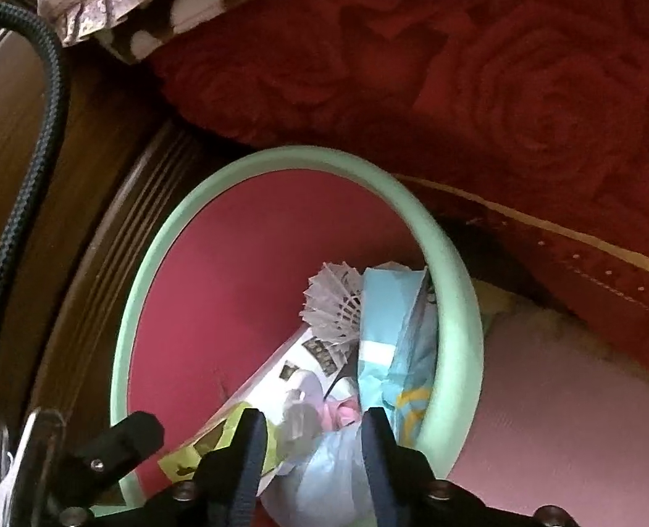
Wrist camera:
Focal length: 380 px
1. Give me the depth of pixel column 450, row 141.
16.3 cm.
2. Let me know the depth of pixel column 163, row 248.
24.0 cm.
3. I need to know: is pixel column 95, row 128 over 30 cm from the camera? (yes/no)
No.
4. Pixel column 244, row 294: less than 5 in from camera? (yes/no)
No.
